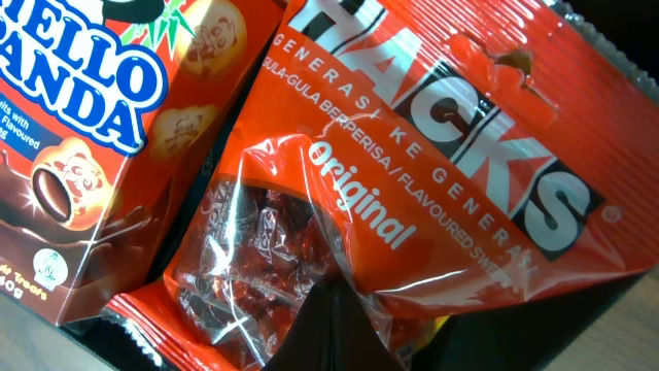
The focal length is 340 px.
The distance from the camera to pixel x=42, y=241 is 9.4 cm.
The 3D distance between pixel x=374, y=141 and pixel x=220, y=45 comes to 4.6 cm.
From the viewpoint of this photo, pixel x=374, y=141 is 8.3 cm away.
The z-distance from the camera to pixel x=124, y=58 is 8.0 cm.
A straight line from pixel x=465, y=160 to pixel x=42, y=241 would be 11.8 cm long.
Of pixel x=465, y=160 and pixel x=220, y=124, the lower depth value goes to pixel x=465, y=160.
